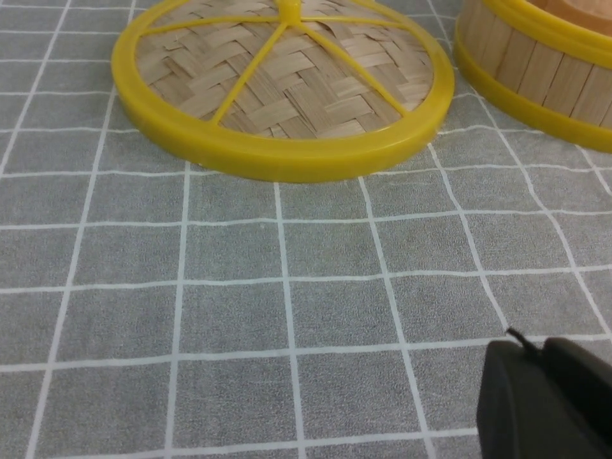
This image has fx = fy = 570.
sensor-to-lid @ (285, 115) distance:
0.312 meters
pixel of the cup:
No cup visible
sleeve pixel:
Not in frame
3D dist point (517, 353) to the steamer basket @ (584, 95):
0.281 meters
